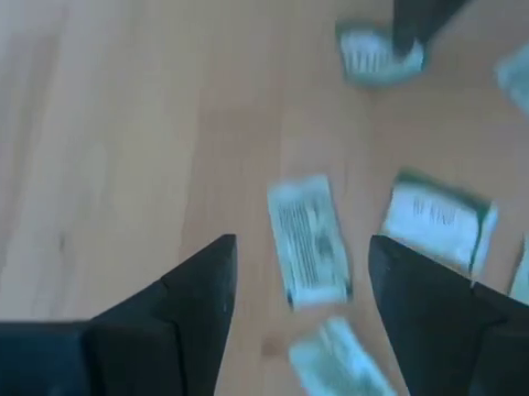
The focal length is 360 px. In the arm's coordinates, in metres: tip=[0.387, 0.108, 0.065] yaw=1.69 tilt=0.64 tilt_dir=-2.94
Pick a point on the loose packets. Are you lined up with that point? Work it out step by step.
Loose packets: pixel (305, 248)
Spot straight below the gripper: (295, 273)
Offset right in the image ≈ 0.005 m
Offset up in the image ≈ 0.013 m
Image right, in the arm's axes = (cos(yaw), sin(yaw)) = (cos(1.69), sin(1.69)) = (-0.119, 0.993)
Image up, in the arm's axes = (-sin(yaw), cos(yaw)) = (-0.993, -0.119)
Move = offset right × image right + offset up × image up = 0.005 × (-0.119, 0.993) + 0.013 × (-0.993, -0.119) = (-0.014, 0.003) m
Target = tip + move = (0.387, 0.108) + (-0.014, 0.003) = (0.373, 0.111) m
Length of the move = √((-0.014)² + 0.003²) = 0.014 m
Lined up (within 0.02 m)? 0.014 < 0.02, so yes
